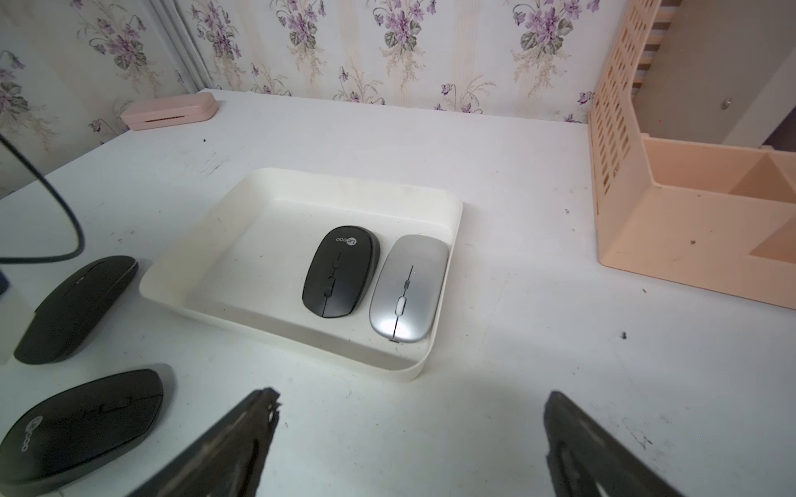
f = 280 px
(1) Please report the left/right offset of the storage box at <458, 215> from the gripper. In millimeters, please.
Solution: right by 59mm
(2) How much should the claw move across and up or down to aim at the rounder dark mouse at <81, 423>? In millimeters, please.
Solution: left by 218mm, down by 98mm
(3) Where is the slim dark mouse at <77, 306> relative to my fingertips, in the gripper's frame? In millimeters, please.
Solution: left by 309mm, down by 78mm, forward by 149mm
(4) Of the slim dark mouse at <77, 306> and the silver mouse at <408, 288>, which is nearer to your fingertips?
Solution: the silver mouse
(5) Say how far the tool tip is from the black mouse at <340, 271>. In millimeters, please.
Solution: roughly 175mm
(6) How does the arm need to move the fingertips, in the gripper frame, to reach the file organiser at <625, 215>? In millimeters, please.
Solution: right by 186mm, up by 6mm, forward by 158mm
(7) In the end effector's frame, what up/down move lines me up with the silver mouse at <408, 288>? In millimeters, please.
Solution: down by 53mm
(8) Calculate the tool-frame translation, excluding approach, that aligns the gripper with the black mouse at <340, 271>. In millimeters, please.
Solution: left by 57mm, down by 47mm
